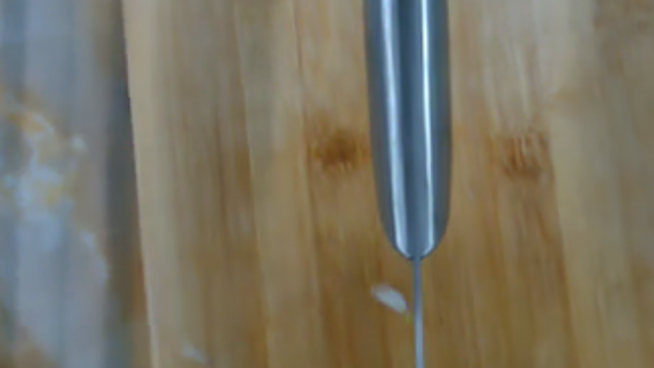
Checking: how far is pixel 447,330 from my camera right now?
29.8 centimetres
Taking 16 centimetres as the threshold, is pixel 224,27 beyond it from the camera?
yes
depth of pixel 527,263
29.6 centimetres
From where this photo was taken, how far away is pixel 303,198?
30.9 centimetres
